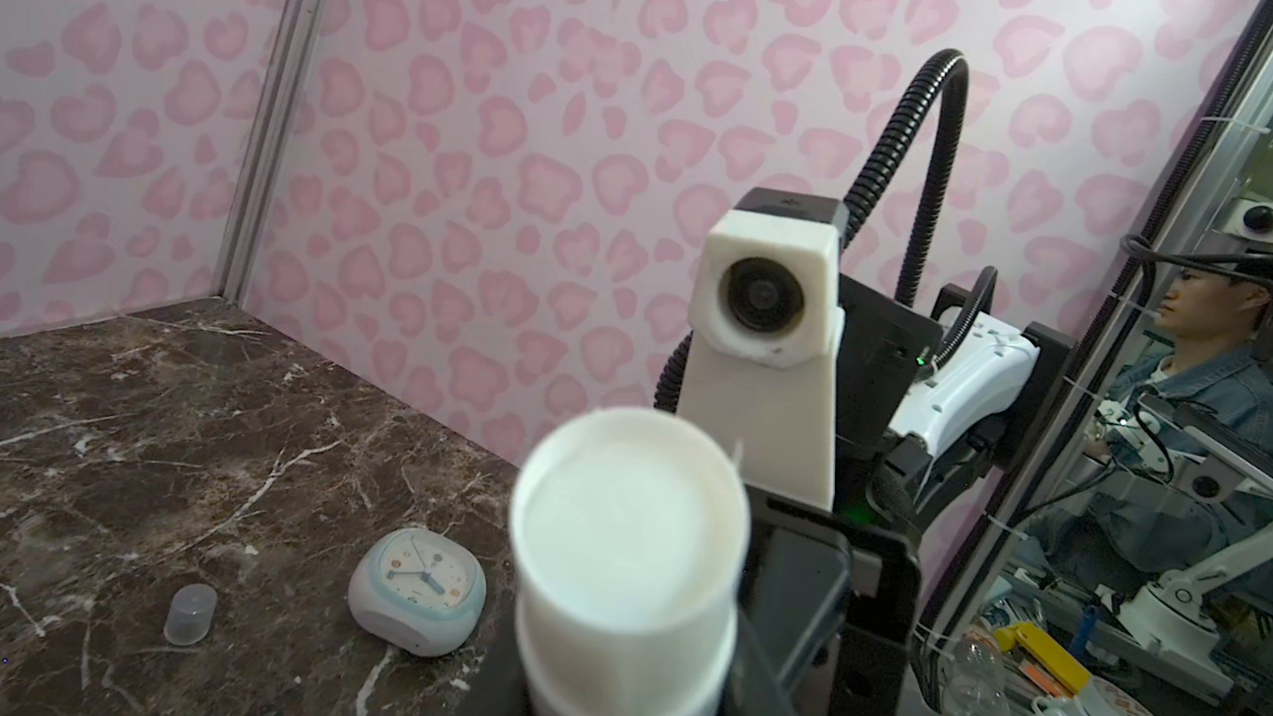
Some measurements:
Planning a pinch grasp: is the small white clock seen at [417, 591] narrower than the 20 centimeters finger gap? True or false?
True.
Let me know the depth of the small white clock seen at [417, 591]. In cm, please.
47.1 centimeters.
